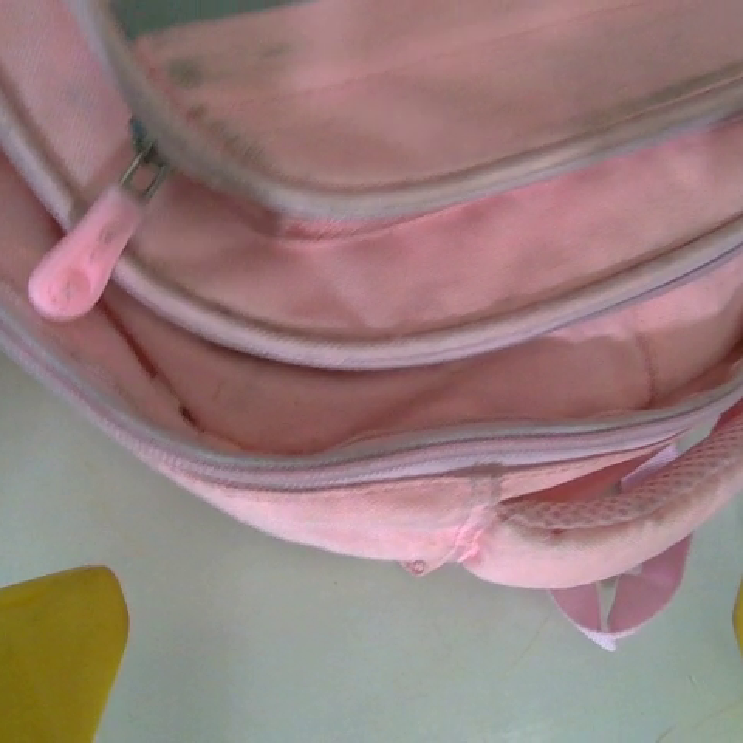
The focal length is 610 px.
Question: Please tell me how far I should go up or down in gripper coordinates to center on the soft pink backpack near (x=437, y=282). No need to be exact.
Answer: It's 1 in up.

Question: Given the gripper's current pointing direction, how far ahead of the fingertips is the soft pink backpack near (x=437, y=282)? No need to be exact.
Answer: 3 in along the approach axis.

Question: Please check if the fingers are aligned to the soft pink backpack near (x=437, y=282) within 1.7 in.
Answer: yes

